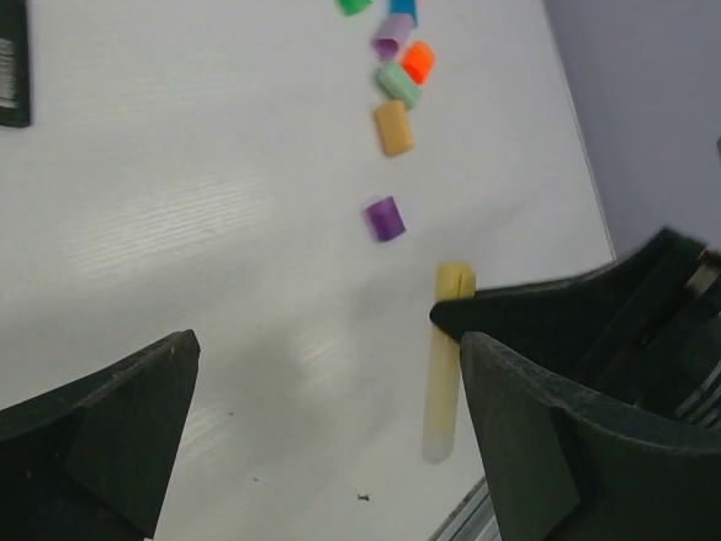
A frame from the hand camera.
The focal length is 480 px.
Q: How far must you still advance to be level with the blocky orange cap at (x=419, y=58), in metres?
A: 0.344
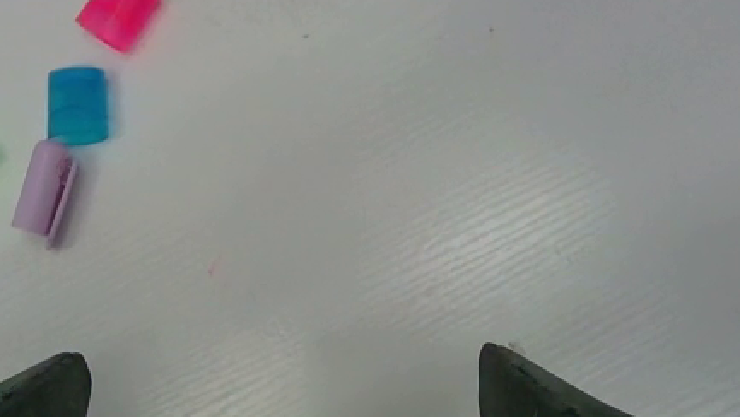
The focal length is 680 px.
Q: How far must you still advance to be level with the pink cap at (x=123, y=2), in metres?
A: 0.196
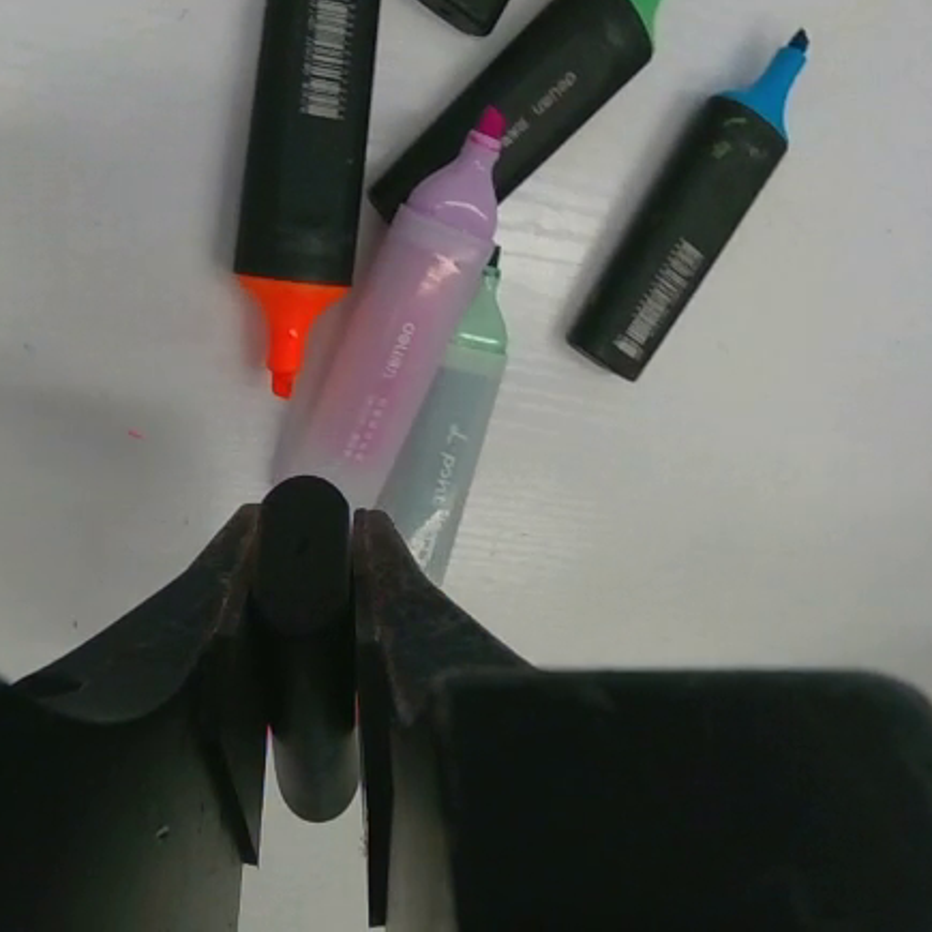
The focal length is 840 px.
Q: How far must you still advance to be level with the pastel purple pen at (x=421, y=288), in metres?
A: 0.059
